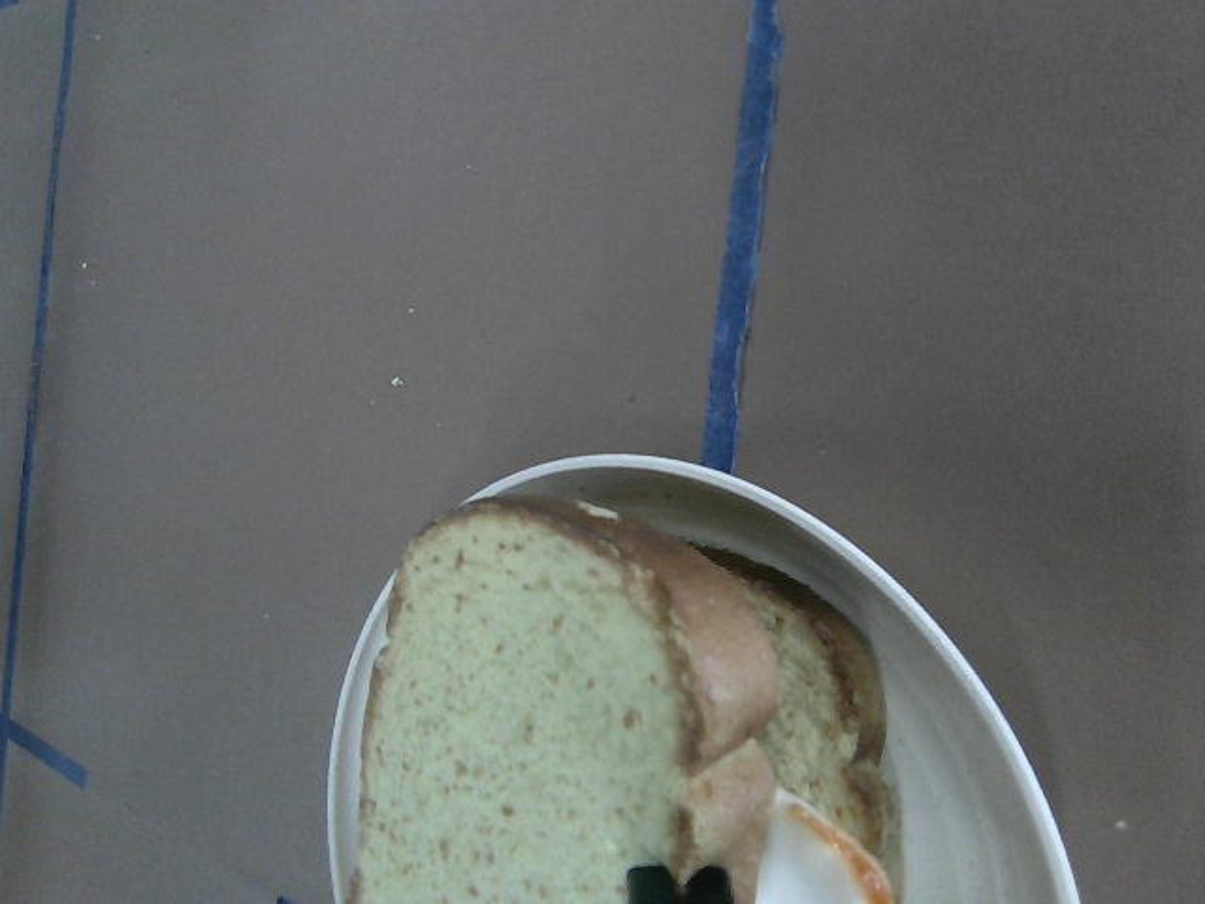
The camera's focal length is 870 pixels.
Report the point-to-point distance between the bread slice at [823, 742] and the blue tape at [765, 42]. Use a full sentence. The distance separating the bread slice at [823, 742] and the blue tape at [765, 42] is roughly 17.0 centimetres.
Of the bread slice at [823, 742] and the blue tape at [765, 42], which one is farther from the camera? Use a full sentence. In terms of distance to the camera, between the blue tape at [765, 42] and the bread slice at [823, 742] the larger belongs to the blue tape.
